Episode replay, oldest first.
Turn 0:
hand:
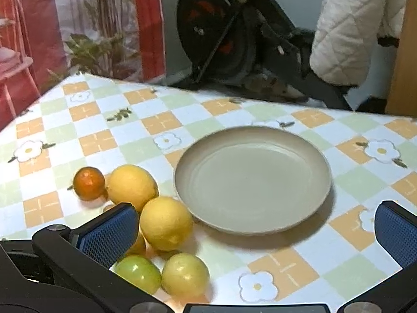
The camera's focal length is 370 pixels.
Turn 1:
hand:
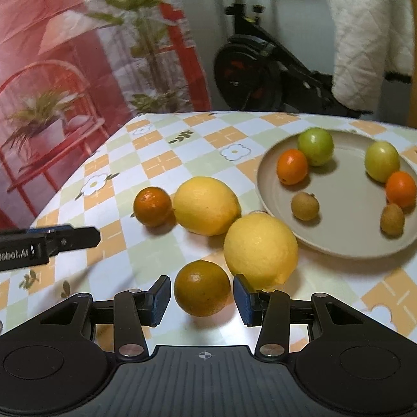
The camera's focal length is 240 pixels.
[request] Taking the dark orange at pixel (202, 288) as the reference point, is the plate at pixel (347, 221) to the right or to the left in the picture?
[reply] Right
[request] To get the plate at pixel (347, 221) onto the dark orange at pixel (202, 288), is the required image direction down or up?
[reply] Down
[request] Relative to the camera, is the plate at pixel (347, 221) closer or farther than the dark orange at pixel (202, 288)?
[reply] Farther
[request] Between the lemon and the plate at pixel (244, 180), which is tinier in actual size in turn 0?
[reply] The lemon
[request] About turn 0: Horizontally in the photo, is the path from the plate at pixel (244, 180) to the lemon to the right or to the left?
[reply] Left
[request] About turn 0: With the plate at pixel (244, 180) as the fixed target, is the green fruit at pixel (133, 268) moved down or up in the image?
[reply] Up
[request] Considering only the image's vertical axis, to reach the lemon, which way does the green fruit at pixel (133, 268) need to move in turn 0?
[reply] Up
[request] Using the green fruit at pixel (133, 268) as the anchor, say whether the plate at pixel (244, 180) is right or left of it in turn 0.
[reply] Right
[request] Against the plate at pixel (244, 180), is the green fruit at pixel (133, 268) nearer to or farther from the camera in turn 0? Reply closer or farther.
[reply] Closer
